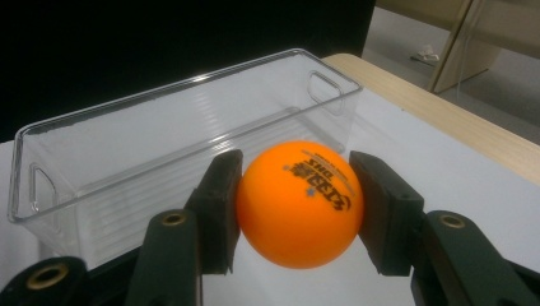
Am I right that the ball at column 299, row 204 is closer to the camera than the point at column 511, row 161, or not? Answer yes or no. yes
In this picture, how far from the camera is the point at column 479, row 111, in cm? about 148 cm
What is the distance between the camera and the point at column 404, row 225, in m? about 0.07 m
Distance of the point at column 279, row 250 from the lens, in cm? about 7 cm
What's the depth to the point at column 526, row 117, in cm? about 144 cm
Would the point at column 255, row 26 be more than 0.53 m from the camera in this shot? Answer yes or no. yes
